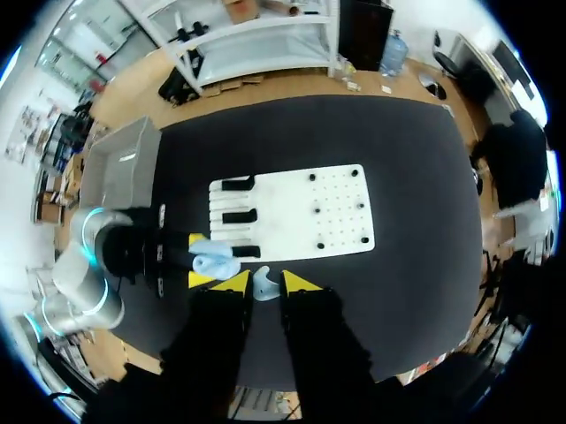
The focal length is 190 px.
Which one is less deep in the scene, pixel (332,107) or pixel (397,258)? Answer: Pixel (397,258).
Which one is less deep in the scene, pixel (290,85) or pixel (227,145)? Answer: Pixel (227,145).
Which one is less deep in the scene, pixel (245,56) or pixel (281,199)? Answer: Pixel (281,199).
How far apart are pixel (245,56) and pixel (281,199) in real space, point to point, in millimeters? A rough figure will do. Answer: 1540 mm.
